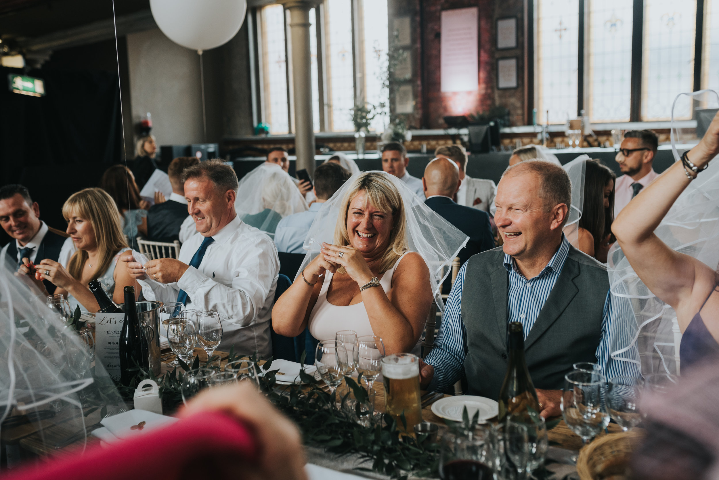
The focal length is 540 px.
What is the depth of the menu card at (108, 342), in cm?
173.9
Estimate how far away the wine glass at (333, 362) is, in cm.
143.1
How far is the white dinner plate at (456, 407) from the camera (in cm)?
141.9
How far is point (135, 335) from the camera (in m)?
1.729
